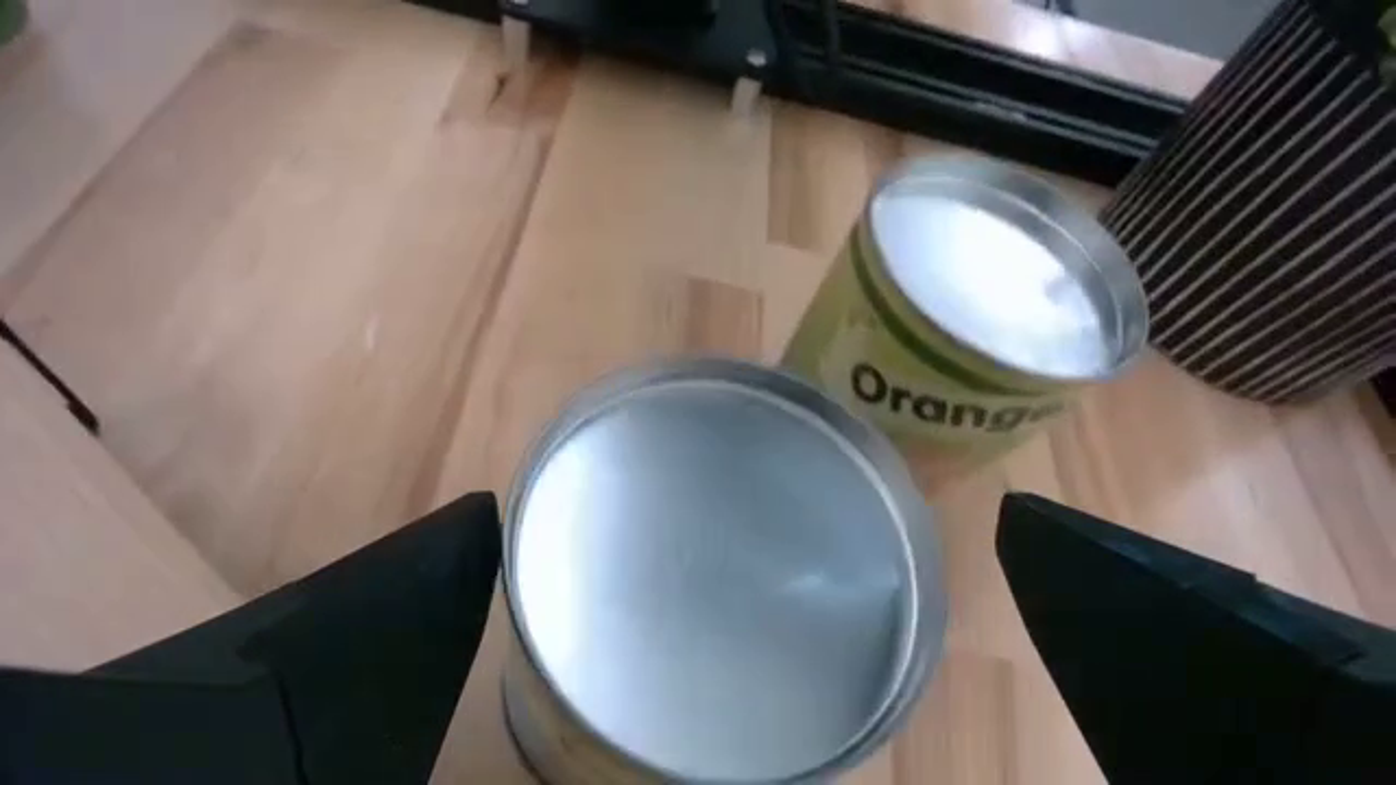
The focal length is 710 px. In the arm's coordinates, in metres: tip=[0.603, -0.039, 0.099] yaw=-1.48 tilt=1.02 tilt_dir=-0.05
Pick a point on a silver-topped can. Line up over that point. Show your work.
Silver-topped can: at (709, 578)
Where the gripper would land: (757, 523)
Offset right in the picture ~ -0.008 m
Offset up in the picture ~ -0.009 m
Picture right, in the arm's axes = (cos(yaw), sin(yaw)) = (cos(-1.48), sin(-1.48)) = (0.091, -0.996)
Picture up, in the arm's axes = (-sin(yaw), cos(yaw)) = (0.996, 0.091)
Move = offset right * picture right + offset up * picture up = -0.008 * (0.091, -0.996) + (-0.009) * (0.996, 0.091) = (-0.010, 0.007) m
Target = tip + move = (0.603, -0.039) + (-0.010, 0.007) = (0.593, -0.032) m
Distance to move = sqrt((-0.010)**2 + 0.007**2) = 0.012 m
Already lined up (within 0.02 m)? 0.012 < 0.02, so yes
